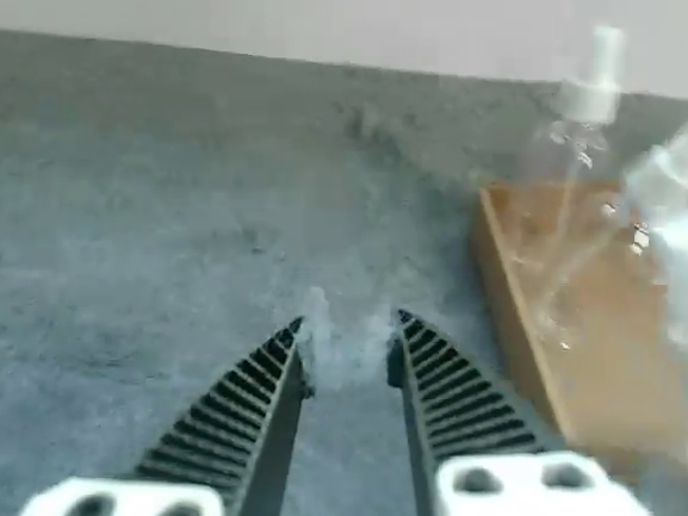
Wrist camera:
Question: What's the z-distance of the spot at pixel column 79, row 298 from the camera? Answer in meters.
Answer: I'd say 0.304 m.

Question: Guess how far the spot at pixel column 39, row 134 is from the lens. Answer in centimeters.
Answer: It's roughly 37.9 cm from the lens.

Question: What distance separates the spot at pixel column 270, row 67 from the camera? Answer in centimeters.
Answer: Close to 43.8 cm.

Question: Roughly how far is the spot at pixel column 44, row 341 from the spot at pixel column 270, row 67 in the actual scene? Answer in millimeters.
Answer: Looks like 268 mm.

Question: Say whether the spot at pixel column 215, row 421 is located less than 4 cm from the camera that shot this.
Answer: No.

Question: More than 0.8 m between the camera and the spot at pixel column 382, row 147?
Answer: No.

